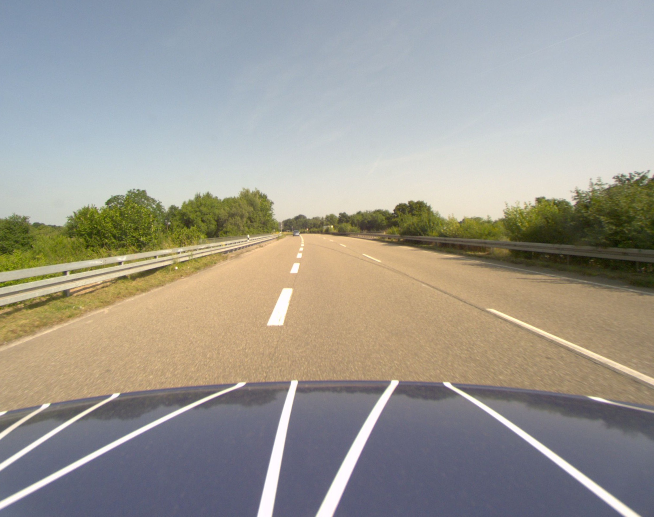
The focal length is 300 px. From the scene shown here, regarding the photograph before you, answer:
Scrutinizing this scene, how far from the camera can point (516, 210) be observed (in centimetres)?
1304

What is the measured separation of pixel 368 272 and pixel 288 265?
4157mm

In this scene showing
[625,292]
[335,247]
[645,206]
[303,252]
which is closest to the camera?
[625,292]

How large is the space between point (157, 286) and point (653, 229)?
13.5 m

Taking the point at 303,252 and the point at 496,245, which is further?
the point at 303,252

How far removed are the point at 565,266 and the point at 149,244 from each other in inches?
666

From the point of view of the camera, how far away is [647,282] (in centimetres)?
820

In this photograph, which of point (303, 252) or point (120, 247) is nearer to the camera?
point (120, 247)

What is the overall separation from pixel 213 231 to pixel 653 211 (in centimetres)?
5740

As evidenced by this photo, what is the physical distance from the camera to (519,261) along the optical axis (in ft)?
41.7

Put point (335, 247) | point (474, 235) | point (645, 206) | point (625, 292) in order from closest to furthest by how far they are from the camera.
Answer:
point (625, 292) < point (645, 206) < point (474, 235) < point (335, 247)

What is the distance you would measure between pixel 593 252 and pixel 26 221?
264ft

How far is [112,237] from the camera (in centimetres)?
1245

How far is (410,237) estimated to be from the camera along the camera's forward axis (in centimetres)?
2424

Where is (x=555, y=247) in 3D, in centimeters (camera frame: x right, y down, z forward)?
(740, -44, 1071)

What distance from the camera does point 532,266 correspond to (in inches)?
440

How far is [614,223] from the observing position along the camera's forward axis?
29.0 feet

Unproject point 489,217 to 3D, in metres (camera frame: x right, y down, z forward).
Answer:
(8.48, -2.24, 16.75)

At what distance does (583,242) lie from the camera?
959cm

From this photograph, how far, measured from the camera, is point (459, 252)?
17158 millimetres

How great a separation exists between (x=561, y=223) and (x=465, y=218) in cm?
691

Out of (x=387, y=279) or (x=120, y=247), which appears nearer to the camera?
(x=387, y=279)

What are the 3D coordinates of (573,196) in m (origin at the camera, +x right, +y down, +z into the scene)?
(7.54, -1.97, 10.01)
